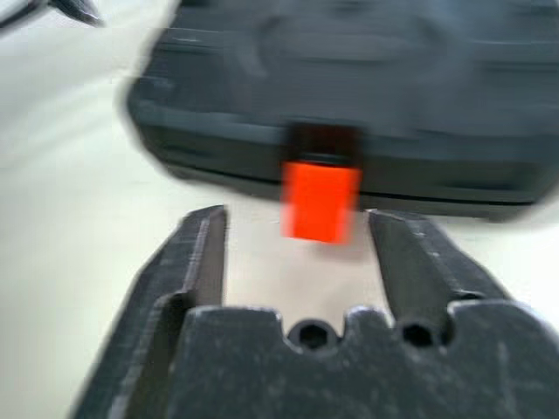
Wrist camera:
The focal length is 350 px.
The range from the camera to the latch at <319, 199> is 14.0 cm.
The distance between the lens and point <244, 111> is 15.6 cm.
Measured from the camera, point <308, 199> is 14.1 cm away.
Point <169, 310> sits 6.4 cm from the camera.
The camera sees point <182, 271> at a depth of 6.7 cm.
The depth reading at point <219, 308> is 6.2 cm.
